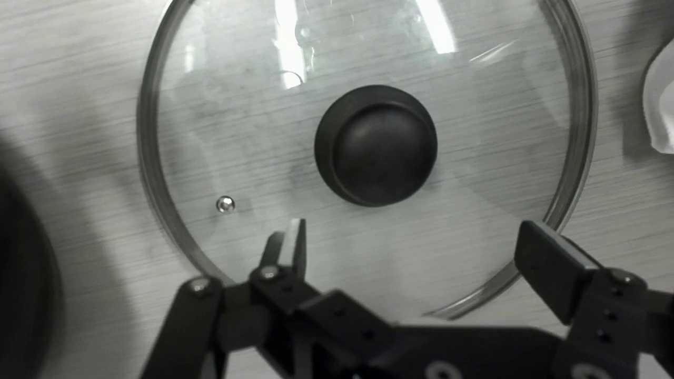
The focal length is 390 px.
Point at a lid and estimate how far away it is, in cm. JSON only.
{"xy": [382, 119], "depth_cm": 17.2}
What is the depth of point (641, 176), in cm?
22.9
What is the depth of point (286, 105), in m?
0.215
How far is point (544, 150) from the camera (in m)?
0.225
